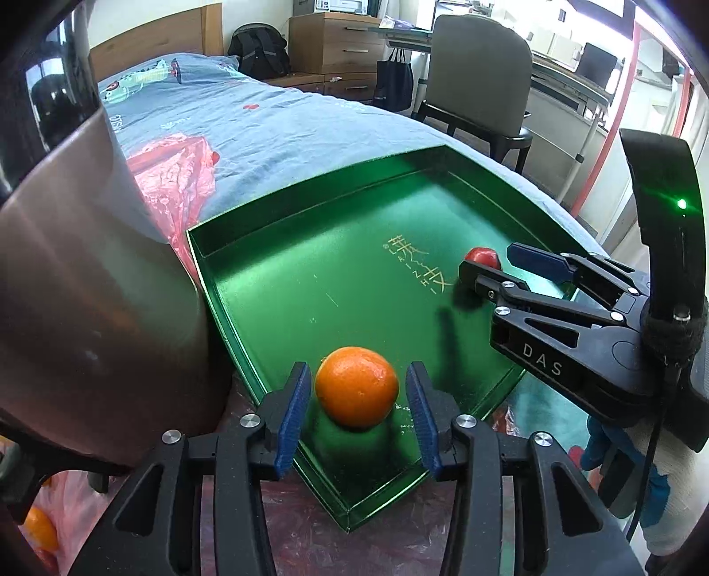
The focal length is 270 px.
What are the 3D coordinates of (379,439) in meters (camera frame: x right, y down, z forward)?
(0.013, 0.077, 0.135)

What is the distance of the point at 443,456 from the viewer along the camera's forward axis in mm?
64

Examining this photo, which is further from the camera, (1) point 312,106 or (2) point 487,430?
(1) point 312,106

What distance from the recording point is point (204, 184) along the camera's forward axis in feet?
0.819

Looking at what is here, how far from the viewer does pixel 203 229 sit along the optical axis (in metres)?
0.182

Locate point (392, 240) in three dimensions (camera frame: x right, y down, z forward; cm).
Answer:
(3.0, -4.8, 21.9)

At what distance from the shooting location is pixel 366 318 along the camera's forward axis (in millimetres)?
178

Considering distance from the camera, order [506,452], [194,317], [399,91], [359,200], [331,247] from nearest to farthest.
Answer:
[506,452], [194,317], [331,247], [359,200], [399,91]

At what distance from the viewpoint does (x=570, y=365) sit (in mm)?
74

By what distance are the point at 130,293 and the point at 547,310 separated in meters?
0.172

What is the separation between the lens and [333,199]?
244mm

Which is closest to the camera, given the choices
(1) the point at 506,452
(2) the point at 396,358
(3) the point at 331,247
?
(1) the point at 506,452

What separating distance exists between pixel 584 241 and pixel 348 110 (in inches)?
18.38

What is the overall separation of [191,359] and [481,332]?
0.588 ft

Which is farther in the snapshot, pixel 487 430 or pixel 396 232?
pixel 396 232

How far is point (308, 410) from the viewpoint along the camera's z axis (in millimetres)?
140

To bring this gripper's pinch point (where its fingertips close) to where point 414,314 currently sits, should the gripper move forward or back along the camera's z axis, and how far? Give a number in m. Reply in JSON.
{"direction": "forward", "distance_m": 0.051}

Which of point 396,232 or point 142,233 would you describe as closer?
point 142,233

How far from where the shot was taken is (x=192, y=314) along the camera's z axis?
11.9 cm

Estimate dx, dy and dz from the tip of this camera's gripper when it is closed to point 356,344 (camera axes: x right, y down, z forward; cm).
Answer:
(0.0, -0.7, 3.7)

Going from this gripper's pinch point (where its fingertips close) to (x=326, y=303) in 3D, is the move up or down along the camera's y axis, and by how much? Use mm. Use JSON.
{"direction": "up", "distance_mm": 32}

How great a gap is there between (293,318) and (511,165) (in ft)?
5.203

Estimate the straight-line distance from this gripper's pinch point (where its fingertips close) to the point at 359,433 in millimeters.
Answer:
39

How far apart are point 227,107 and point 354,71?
119.5 cm

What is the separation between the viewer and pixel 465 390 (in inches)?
6.04

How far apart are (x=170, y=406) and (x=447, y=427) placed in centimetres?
11.7

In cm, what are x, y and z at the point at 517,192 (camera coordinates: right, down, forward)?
(17.0, -11.2, 23.5)
